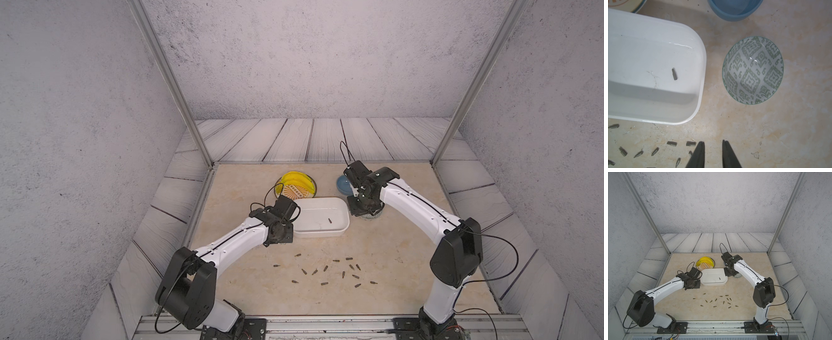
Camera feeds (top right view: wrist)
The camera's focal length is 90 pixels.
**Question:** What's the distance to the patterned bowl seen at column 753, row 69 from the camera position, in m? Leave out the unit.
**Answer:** 0.231

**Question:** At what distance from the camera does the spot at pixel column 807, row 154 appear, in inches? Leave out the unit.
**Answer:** 11.6

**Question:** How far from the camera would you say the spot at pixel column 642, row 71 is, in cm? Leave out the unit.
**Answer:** 20.8

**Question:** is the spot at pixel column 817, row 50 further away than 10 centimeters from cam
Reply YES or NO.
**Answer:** YES.

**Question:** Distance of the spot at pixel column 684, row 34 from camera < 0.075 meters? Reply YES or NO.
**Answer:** NO.

